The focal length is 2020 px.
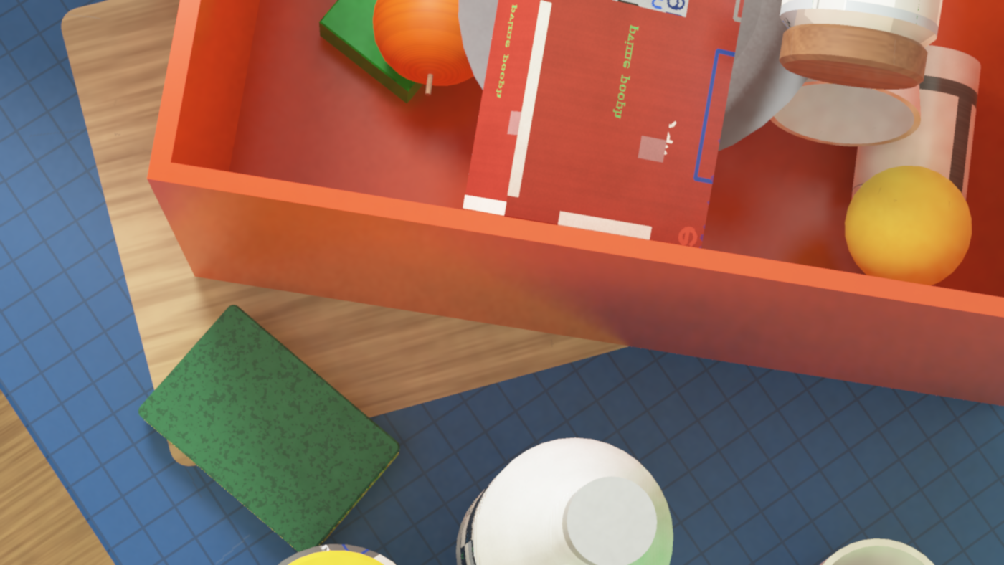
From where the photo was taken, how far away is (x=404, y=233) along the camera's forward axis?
78.8 centimetres

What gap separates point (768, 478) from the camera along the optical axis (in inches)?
38.53

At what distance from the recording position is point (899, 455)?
3.232 feet

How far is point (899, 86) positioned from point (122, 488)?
406 mm

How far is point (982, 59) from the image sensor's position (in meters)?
1.018

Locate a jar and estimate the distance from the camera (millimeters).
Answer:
(859, 41), 806 millimeters

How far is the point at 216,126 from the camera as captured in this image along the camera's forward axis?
895mm

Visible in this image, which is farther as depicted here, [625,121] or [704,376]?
[704,376]

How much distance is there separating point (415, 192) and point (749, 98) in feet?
0.620

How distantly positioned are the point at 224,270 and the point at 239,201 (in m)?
0.173

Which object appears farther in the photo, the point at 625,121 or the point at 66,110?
the point at 66,110

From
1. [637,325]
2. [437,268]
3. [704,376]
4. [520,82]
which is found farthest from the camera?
[704,376]

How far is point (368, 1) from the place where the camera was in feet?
3.200

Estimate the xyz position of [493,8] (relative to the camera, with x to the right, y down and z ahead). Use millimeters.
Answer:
(-4, -125, 919)

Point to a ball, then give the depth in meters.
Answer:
[908,226], 0.893 meters

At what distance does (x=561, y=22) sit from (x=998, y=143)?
311 millimetres

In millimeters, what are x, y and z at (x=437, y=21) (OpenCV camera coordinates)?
(-29, -118, 915)

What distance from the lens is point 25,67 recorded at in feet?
3.239

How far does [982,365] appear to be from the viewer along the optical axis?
886mm
